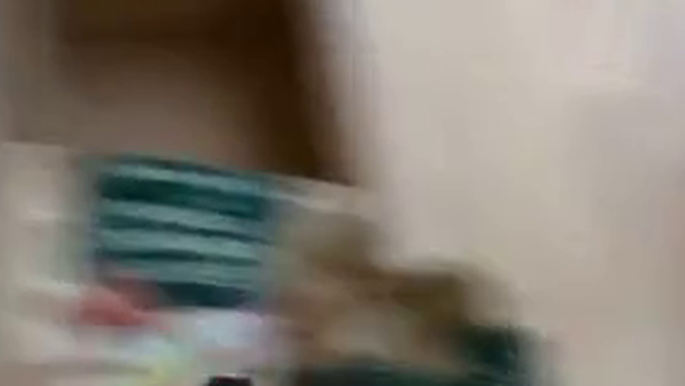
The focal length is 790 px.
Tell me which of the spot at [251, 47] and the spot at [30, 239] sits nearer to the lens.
spot at [30, 239]
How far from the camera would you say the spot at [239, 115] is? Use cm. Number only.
21.9
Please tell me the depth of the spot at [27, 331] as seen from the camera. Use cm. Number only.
18.0
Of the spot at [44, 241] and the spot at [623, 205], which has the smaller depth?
spot at [44, 241]
